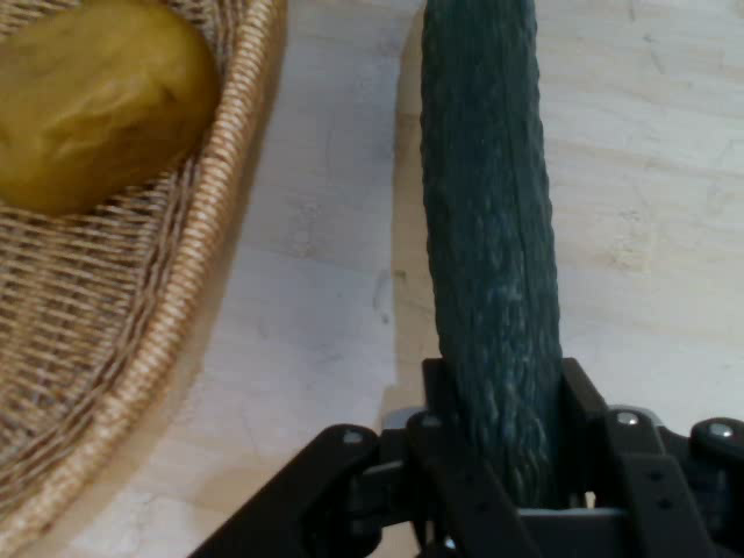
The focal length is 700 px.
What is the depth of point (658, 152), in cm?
27.5
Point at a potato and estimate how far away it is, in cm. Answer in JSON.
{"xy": [109, 81], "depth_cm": 23.7}
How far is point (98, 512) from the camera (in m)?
0.247
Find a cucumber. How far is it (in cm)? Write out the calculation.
Position in the image: (492, 252)
Edges: (429, 258), (554, 248)
Apparent span = sqrt((554 - 429)^2 + (258 - 248)^2) = 125 px
Actual span: about 3.0 cm
Depth = focal length * actual span / apparent span = 700 * 3.0 / 125 = 16.8 cm
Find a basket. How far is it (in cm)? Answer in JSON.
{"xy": [101, 285], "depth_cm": 26.9}
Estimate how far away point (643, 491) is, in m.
0.104
